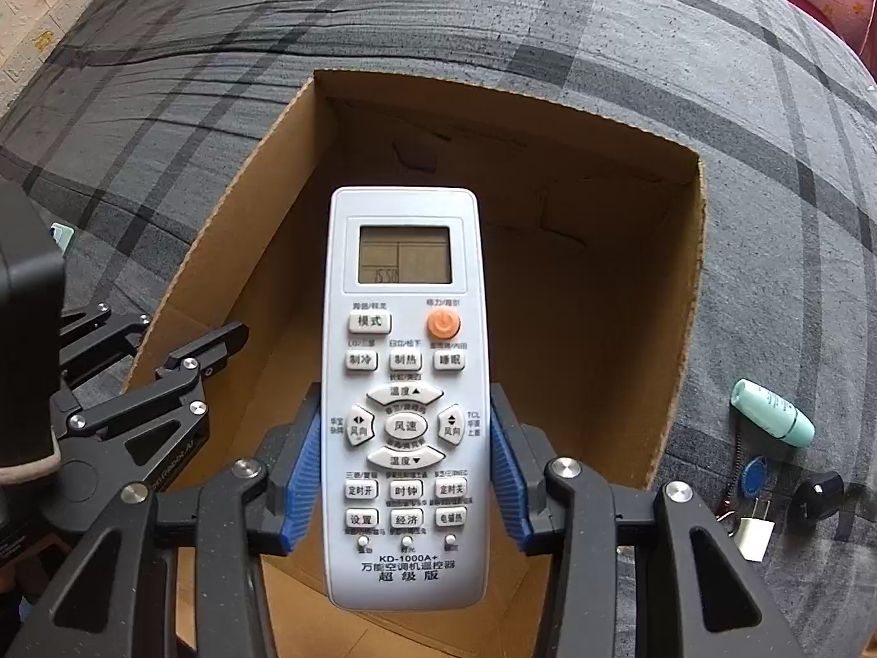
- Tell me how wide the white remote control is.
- 0.045 m
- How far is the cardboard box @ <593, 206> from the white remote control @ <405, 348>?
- 0.160 m
